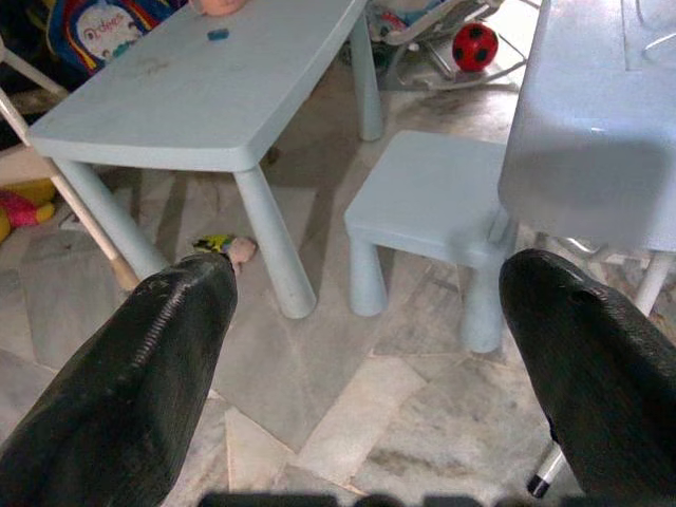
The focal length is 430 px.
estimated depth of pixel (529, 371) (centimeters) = 9
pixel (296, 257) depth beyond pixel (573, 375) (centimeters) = 80
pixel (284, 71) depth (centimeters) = 81
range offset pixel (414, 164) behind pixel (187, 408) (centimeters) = 76
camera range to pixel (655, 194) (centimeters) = 14
